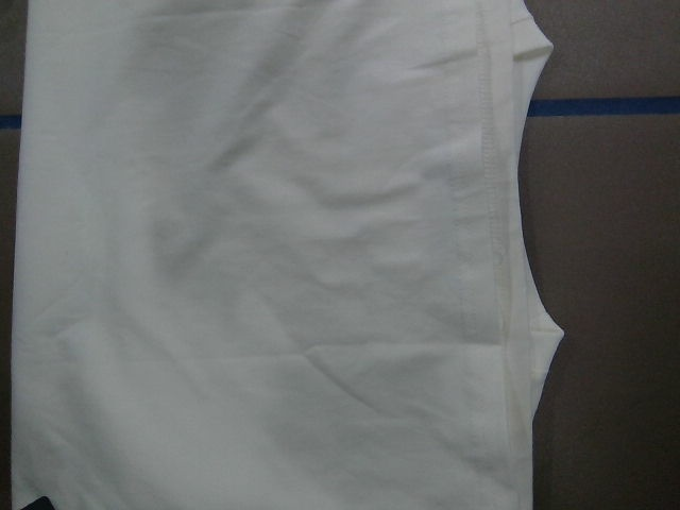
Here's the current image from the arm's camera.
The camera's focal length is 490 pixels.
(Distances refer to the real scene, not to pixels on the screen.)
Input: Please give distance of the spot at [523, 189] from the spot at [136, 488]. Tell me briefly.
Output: Roughly 28.8 cm.
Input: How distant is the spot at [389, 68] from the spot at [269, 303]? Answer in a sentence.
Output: I'd say 16.0 cm.
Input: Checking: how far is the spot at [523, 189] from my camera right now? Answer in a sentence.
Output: I'd say 28.5 cm.
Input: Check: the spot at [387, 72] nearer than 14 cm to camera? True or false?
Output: False.
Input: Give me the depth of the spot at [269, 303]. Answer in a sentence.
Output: The spot at [269, 303] sits about 29.6 cm away.
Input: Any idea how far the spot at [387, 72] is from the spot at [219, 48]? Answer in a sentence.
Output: I get 11.2 cm.
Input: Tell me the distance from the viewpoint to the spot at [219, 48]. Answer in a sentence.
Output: It's roughly 32.0 cm from the lens.
